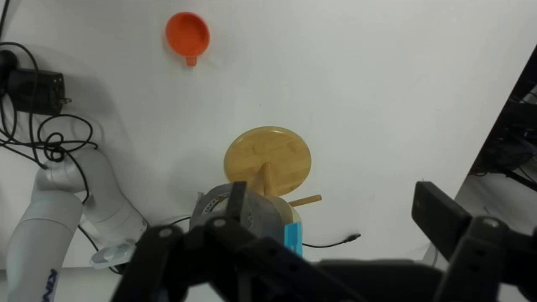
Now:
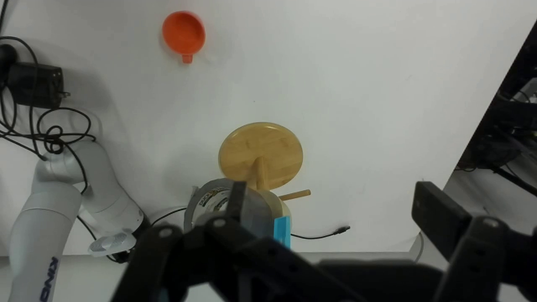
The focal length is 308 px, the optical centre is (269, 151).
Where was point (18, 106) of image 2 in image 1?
[18, 113]
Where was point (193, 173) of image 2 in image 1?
[197, 180]
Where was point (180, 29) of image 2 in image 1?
[184, 31]
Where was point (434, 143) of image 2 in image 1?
[447, 145]
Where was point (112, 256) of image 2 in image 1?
[115, 267]
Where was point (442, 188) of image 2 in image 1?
[452, 192]
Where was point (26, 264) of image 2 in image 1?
[23, 277]
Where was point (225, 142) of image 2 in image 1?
[230, 148]
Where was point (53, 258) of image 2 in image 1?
[52, 270]
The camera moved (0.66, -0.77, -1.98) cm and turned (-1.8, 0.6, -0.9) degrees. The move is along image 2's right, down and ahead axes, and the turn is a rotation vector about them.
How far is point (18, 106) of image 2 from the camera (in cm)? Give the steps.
Same point in image 1: (18, 113)
Lens distortion: small
Corrected for the turn = (18, 113) rotated by (1.8, -0.6, 0.9) degrees = (12, 99)
Disparity in y = 99 − 106 = -7 px, too small to triangulate
Estimated depth ≈ 53.2 cm
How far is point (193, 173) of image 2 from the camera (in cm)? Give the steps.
Same point in image 1: (197, 180)
Lens distortion: small
Corrected for the turn = (197, 180) rotated by (1.8, -0.6, 0.9) degrees = (193, 169)
Disparity in y = 169 − 173 = -4 px, too small to triangulate
Estimated depth ≈ 63.0 cm
